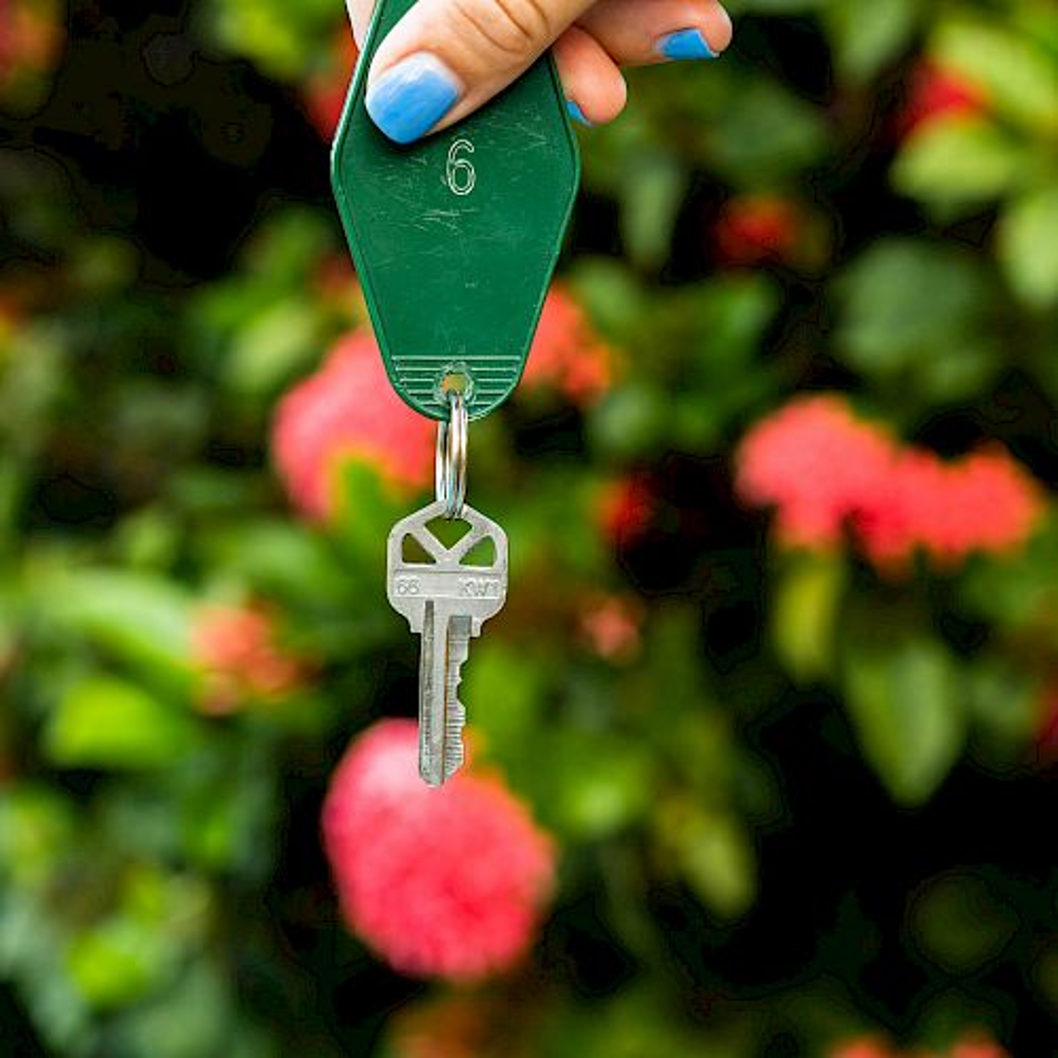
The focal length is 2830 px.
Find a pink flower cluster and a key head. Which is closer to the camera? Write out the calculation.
Pink flower cluster: at (881, 487), depth ~ 97.0 cm
Key head: at (447, 570), depth ~ 54.8 cm
Comparison: 54.8 < 97.0
Closer: key head
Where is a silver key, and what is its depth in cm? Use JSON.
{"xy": [445, 623], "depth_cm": 55.0}
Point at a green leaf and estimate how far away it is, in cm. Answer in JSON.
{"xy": [906, 714], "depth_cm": 99.7}
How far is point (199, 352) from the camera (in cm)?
131.7
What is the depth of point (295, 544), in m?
1.074
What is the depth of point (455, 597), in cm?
54.8
